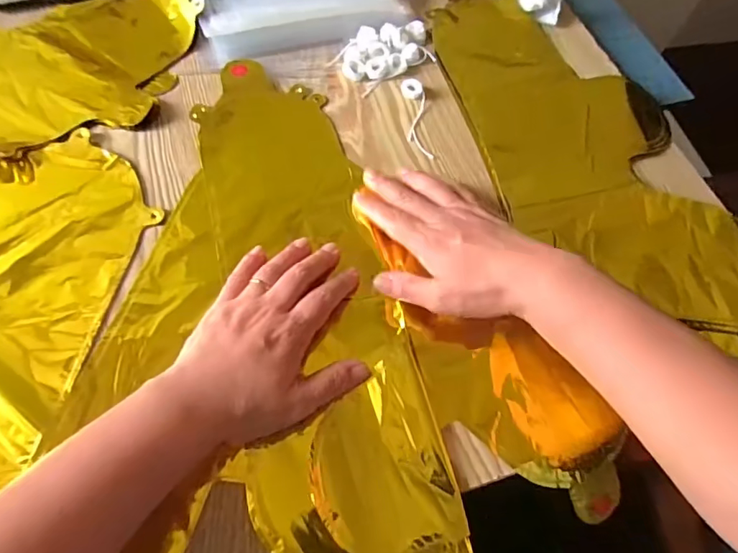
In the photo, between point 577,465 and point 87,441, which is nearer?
point 87,441

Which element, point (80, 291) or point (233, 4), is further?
point (233, 4)

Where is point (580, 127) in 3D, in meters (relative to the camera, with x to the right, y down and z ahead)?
(0.201, -0.143, 0.470)

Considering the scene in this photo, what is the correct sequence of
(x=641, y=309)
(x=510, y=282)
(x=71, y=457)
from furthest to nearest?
(x=510, y=282) → (x=641, y=309) → (x=71, y=457)

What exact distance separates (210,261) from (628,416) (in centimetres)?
30.4

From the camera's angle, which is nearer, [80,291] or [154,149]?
[80,291]

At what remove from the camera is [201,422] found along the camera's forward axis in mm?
290

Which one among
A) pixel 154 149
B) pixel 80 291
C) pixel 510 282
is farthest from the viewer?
pixel 154 149

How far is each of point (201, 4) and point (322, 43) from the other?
0.126 metres

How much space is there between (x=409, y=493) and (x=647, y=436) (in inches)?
5.68

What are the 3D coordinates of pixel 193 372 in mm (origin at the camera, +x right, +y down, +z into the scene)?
(-105, 57, 299)

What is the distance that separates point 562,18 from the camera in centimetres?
54.6

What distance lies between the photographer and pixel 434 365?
1.203 feet

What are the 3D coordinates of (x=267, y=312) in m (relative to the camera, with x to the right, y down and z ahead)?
(-0.068, 0.024, 0.333)

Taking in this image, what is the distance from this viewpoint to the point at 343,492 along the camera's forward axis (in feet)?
1.022

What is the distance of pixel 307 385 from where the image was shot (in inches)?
12.70

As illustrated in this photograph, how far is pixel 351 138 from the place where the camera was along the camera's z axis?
45.0 cm

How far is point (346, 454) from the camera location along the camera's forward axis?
32.3 cm

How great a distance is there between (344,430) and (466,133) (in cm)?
29.1

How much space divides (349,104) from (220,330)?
0.258 metres

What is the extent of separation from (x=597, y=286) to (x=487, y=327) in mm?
94

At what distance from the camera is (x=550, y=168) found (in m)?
0.449

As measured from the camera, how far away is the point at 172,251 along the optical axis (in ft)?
1.266
